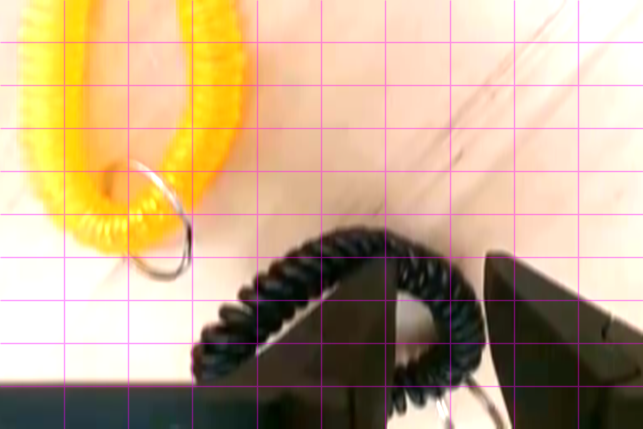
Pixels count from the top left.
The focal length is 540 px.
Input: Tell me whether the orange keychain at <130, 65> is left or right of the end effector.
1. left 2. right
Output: 1
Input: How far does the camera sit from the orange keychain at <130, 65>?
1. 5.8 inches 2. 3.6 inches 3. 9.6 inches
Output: 2
